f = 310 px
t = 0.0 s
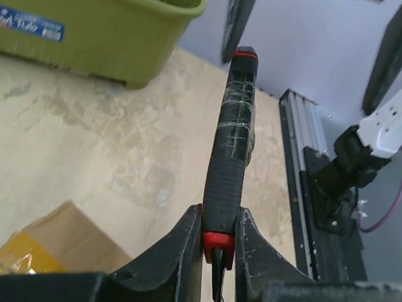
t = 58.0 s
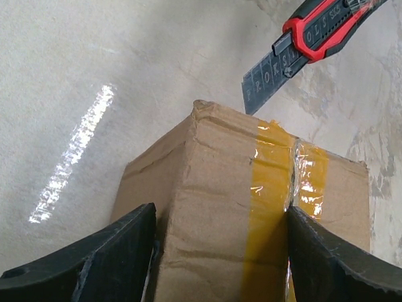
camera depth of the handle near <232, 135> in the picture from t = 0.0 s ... 15 centimetres
